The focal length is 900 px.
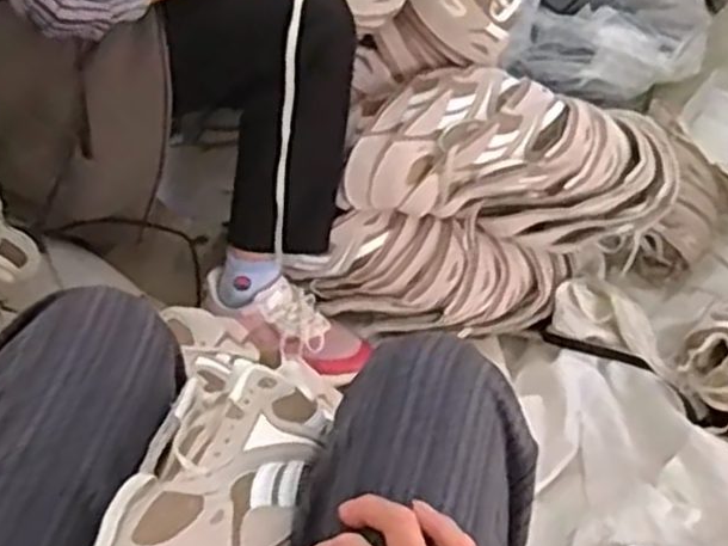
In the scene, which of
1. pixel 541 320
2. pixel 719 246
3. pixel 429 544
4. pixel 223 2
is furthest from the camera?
pixel 719 246

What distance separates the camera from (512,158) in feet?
3.406

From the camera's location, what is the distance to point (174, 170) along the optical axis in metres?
1.208

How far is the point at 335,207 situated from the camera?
106.5 centimetres

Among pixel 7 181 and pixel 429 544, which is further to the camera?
pixel 7 181

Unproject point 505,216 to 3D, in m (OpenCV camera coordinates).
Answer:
(0.168, -0.065, 1.083)

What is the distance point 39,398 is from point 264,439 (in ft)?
0.450

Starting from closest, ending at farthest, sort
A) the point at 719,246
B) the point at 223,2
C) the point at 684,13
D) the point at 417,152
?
the point at 223,2 → the point at 417,152 → the point at 719,246 → the point at 684,13

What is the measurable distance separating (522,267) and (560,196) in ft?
0.350

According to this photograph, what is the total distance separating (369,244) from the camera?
1.086 metres

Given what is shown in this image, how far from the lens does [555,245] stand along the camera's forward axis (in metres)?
1.115

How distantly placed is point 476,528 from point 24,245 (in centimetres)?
60.9

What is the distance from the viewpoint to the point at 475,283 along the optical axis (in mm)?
1084

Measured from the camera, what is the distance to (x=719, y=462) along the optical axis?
1.017 meters

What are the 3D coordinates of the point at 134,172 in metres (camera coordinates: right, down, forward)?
(-0.275, -0.119, 1.071)

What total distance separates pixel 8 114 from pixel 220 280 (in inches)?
11.93

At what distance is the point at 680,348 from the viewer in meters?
1.161

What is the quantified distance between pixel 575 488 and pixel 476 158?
1.293ft

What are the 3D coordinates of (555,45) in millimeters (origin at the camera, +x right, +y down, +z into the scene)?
(315, -372, 1528)

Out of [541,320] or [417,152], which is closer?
[417,152]

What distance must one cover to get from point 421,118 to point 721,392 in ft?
1.611

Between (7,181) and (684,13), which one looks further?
(684,13)

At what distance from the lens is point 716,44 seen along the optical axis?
1.531 meters
